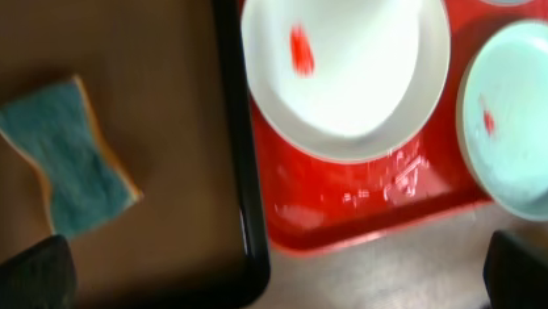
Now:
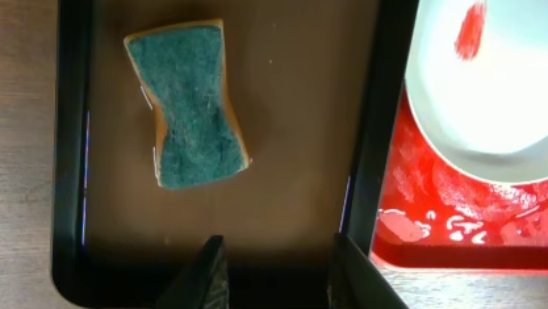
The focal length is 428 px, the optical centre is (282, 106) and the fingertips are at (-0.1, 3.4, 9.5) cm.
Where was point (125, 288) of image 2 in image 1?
out of view
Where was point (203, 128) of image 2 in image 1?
[82, 173]
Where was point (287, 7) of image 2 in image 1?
[135, 52]
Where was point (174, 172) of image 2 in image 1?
[66, 222]
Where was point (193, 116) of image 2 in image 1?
[70, 165]
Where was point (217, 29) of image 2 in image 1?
[73, 84]
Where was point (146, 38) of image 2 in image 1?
[7, 108]
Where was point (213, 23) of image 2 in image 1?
[68, 79]
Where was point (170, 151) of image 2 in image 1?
[57, 203]
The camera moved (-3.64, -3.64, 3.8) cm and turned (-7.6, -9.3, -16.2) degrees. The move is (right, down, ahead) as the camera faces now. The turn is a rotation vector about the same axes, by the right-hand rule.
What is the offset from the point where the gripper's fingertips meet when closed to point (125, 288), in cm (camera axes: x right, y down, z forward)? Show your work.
Match in image 1: out of view, so can't triangulate
Estimated depth ≈ 27.1 cm
Right of the camera ≈ -10.0 cm
Down from the camera ≈ 11.7 cm
From the fingertips = (right, down, depth) − fingertips = (-10.0, 11.7, 27.1) − (-0.1, 3.4, 9.5) = (-9.9, 8.3, 17.6) cm
If I closed now, would that point be between the fingertips? no
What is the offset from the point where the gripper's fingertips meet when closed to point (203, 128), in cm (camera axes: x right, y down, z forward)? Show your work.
Match in image 1: (82, 173)
Lens distortion: small
Corrected for the turn = (82, 173) rotated by (7.6, 9.3, 16.2) degrees = (159, 69)
Parallax in y = 69 − 128 = -59 px
Pixels from centre = 69 − 106 = -37 px
Depth = (focal length × move down − pixels from centre × move ahead) ÷ parallax = (428 × (-3.64) − (-37) × 3.8) ÷ (-59) = (-1557.92 − (-140.6)) ÷ (-59) = -1417.32 ÷ (-59) = 24.0 cm
Right of the camera = (x − centre x) × depth ÷ focal length = (203 − 282) × 24.0 ÷ 428 = -4.4 cm
Down from the camera = (y − centre y) × depth ÷ focal length = (128 − 106) × 24.0 ÷ 428 = 1.2 cm
From the fingertips = (right, down, depth) − fingertips = (-4.4, 1.2, 24.0) − (-0.1, 3.4, 9.5) = (-4.3, -2.2, 14.5) cm
If I closed now, would that point be between the fingertips? no
